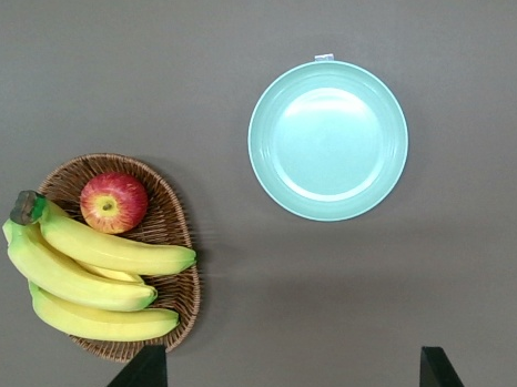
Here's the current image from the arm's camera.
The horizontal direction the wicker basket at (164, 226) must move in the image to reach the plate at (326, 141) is right.
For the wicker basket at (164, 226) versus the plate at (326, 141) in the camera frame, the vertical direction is down.
